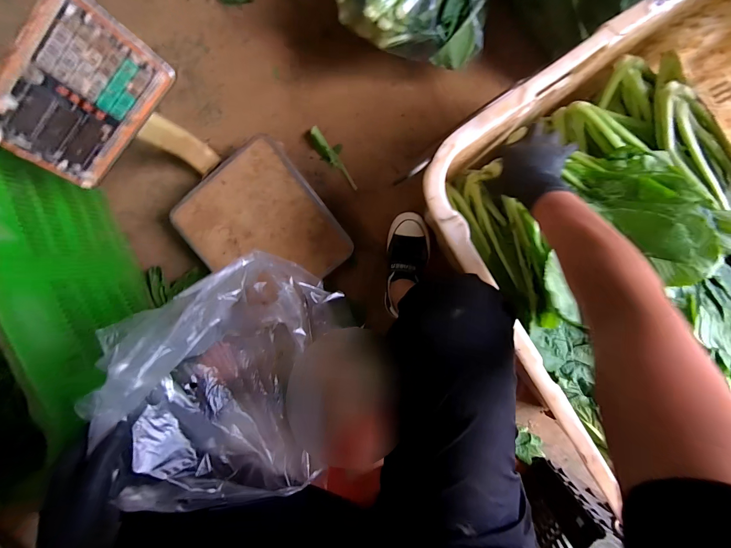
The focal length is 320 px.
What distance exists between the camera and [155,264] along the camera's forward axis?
2.701 ft

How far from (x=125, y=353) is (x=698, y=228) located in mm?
725

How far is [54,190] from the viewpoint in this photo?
2.123 feet

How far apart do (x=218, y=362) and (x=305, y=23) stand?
817 mm

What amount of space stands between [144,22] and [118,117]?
53.9cm

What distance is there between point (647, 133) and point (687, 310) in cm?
28.9

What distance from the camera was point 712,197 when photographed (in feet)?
1.536

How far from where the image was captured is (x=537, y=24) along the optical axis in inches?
27.00

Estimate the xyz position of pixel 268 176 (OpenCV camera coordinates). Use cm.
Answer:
(-22.0, -22.1, 71.3)

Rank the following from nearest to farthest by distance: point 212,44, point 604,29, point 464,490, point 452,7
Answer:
point 464,490, point 604,29, point 452,7, point 212,44

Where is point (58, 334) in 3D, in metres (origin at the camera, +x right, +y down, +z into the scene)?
(-0.527, 0.104, 0.542)

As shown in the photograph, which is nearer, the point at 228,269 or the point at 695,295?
the point at 228,269

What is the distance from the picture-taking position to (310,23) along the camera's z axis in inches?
30.72

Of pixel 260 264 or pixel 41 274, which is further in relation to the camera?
pixel 41 274

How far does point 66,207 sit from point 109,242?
106 millimetres

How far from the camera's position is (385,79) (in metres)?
0.781

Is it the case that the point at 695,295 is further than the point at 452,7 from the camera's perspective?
No

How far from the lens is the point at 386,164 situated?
73.6 cm

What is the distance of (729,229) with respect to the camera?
1.476 ft

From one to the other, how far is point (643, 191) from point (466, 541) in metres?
0.509

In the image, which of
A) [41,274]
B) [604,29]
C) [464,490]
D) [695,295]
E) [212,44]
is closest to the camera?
[464,490]

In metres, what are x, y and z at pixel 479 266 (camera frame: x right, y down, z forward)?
(0.150, -0.009, 0.416)

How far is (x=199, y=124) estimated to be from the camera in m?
0.816
